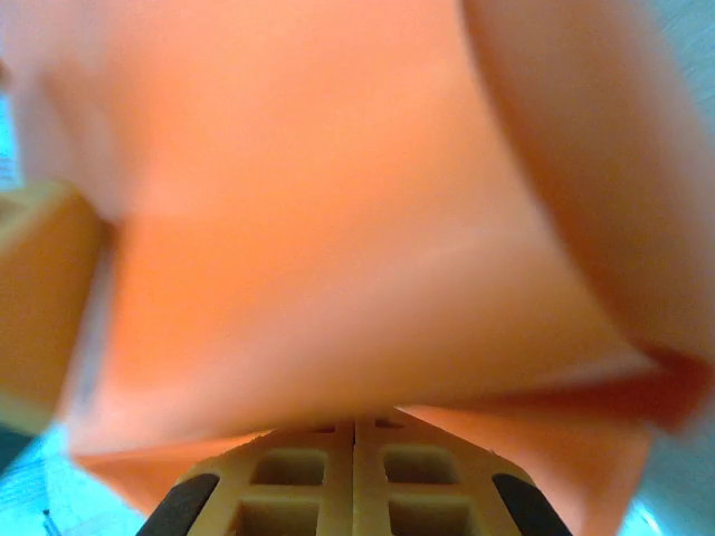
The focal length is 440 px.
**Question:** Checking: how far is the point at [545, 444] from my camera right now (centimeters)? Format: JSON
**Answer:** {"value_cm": 9.1}

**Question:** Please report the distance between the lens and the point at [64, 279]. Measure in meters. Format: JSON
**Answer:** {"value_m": 0.070}

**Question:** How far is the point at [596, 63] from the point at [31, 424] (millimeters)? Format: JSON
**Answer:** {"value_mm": 117}

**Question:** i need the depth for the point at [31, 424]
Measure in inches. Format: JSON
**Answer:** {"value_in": 2.7}

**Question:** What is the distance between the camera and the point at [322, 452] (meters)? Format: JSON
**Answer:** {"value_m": 0.071}

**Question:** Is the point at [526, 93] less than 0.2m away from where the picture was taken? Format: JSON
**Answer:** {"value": true}

